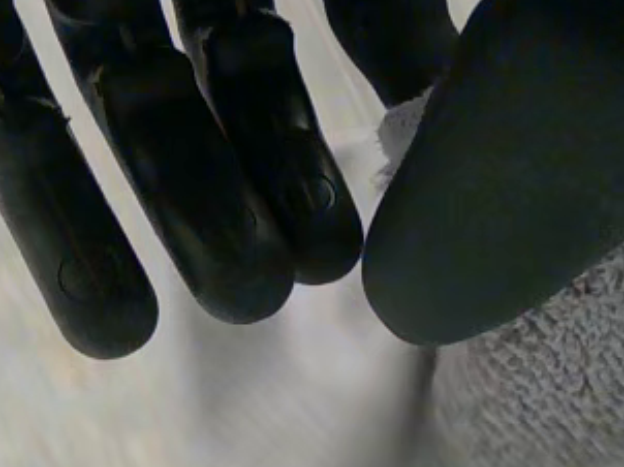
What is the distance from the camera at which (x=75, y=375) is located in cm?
61.1

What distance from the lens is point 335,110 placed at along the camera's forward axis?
0.65 meters

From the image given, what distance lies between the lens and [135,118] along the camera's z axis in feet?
0.46

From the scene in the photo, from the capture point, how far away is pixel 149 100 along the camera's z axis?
14.1cm

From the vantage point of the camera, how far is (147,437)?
0.61m
